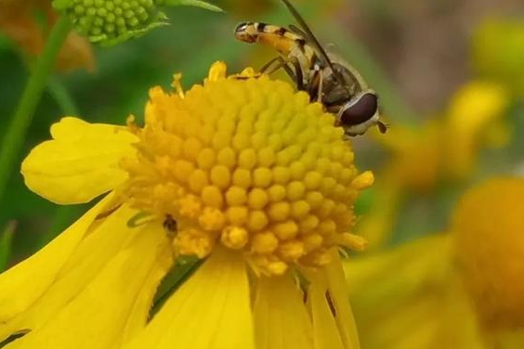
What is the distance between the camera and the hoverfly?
In this image, the depth of the hoverfly is roughly 101 millimetres.
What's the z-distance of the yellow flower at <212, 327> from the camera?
The z-distance from the camera to the yellow flower at <212, 327> is 84 millimetres.
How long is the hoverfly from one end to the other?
The longest side of the hoverfly is approximately 11 millimetres.
